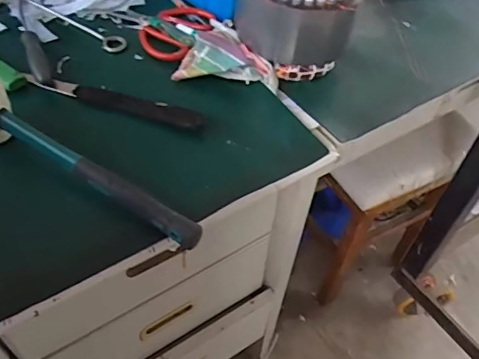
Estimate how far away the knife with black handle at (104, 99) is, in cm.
55.5
